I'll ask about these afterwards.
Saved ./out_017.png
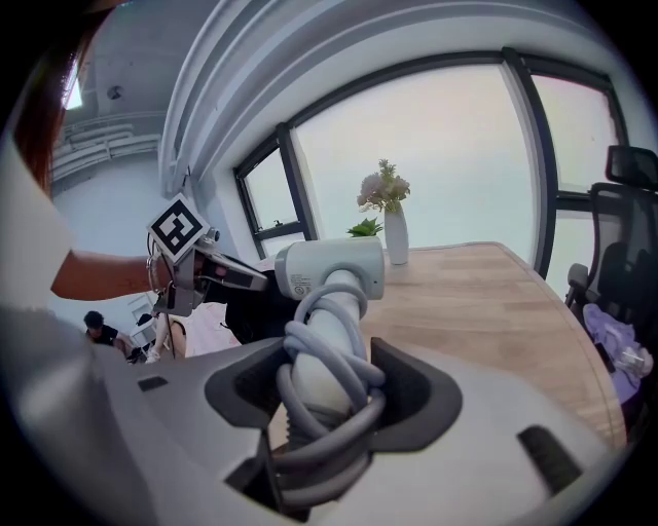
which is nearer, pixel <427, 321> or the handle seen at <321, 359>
handle seen at <321, 359>
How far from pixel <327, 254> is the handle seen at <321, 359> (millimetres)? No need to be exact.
82
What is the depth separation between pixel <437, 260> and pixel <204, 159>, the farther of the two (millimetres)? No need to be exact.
921
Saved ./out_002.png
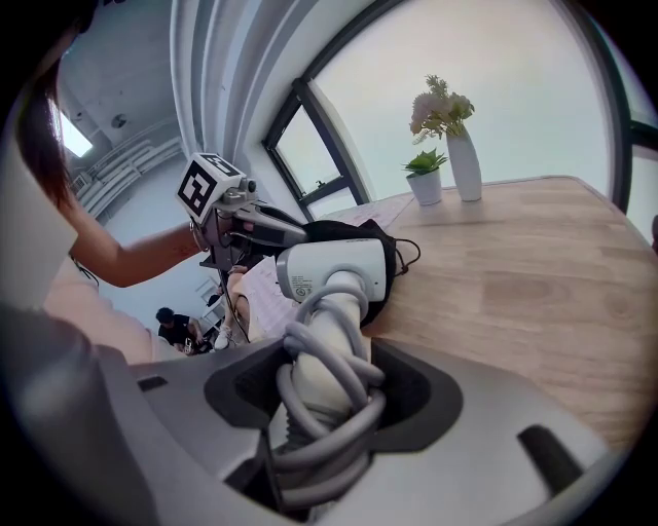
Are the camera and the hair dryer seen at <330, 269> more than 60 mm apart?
Yes.
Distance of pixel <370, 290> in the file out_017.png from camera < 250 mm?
Yes.
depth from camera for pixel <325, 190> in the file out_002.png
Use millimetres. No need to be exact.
1492
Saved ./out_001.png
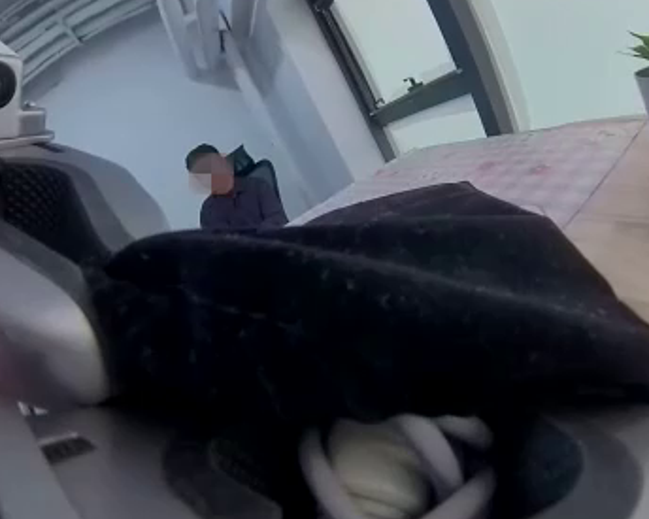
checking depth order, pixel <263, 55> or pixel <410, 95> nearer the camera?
pixel <410, 95>
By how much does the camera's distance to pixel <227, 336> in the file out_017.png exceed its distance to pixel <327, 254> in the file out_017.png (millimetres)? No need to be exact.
210
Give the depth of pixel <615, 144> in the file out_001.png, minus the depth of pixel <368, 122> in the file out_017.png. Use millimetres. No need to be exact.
-576
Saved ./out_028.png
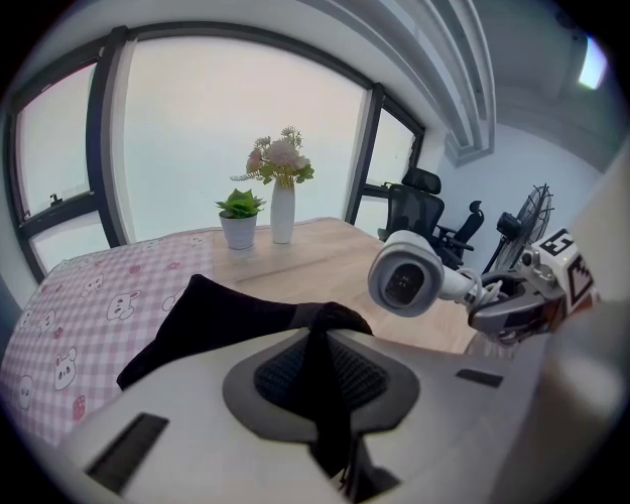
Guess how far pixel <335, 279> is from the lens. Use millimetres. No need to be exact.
370
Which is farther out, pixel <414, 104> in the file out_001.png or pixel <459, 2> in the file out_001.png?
pixel <414, 104> in the file out_001.png
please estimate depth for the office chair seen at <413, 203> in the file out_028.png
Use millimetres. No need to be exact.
1126
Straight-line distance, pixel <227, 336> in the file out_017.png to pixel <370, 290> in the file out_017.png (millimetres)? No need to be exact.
411
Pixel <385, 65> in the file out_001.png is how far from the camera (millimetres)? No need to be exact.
1302
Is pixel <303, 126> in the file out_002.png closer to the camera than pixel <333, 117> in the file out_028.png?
No.
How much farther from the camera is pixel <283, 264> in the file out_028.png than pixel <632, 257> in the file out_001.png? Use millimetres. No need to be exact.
261
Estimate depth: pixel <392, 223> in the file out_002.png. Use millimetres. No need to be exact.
446
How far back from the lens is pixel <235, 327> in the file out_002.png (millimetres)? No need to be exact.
1178
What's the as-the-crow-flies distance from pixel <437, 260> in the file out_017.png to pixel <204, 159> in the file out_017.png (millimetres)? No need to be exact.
2471
